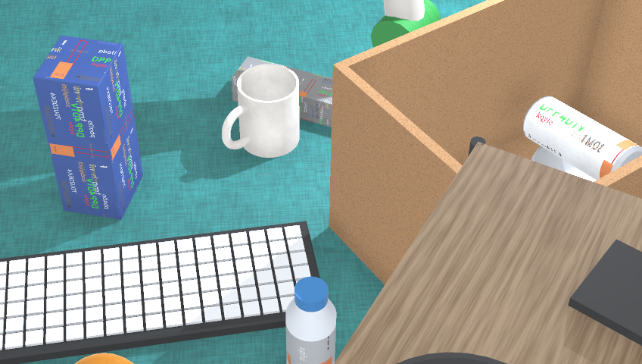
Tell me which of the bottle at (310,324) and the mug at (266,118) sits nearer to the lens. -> The bottle
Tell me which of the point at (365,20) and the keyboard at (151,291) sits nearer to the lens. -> The keyboard at (151,291)
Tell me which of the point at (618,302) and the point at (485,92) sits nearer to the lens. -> The point at (618,302)
